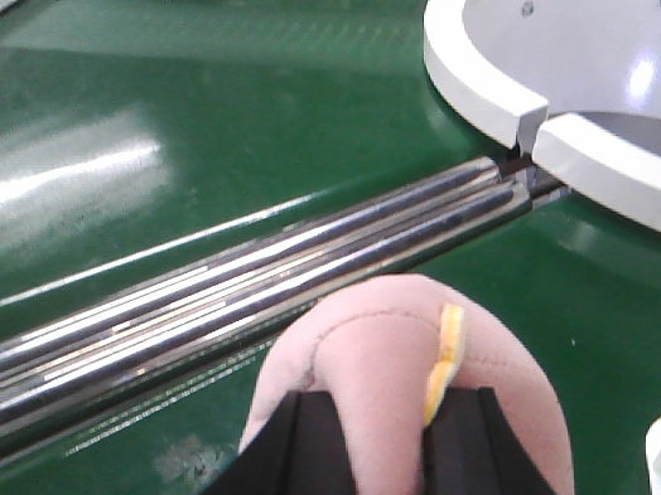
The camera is 29 centimeters above the table.
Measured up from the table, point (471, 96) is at 3 centimeters.
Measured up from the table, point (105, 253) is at 0 centimeters.
